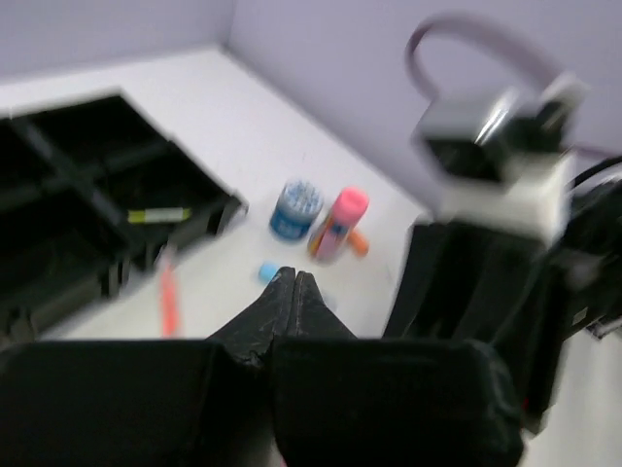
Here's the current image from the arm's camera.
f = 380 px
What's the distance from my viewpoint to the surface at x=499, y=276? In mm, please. Around 161 millimetres.
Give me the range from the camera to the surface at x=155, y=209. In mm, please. Around 527 millimetres.
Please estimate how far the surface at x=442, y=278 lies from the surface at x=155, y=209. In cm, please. Around 44.5 centimetres.
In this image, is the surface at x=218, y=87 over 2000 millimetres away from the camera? No.
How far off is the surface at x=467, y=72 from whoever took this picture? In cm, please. Around 66.7 centimetres.
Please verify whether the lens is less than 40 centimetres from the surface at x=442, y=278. Yes.
